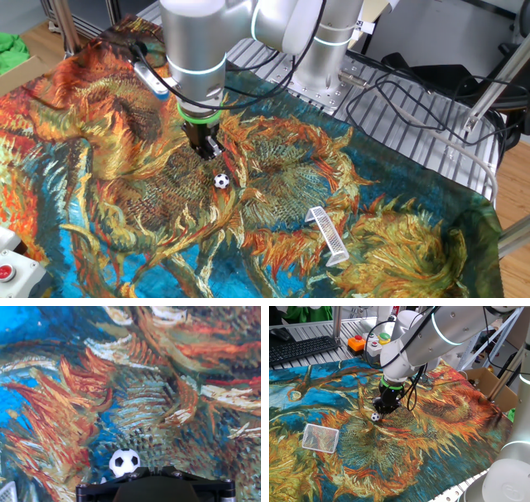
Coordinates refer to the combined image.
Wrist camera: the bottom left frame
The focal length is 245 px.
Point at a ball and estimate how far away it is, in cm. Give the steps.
Location: (124, 461)
Edge pixels: (109, 468), (137, 454)
Size in the image = sqrt((137 - 109)^2 + (468 - 454)^2) = 31 px
Actual size ≈ 3.6 cm
Depth = focal length * actual size / size in the image = 245 * 3.6 / 31 = 28.5 cm
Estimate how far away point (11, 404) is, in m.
0.288
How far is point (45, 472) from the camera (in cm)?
30.3
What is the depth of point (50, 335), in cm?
27.8
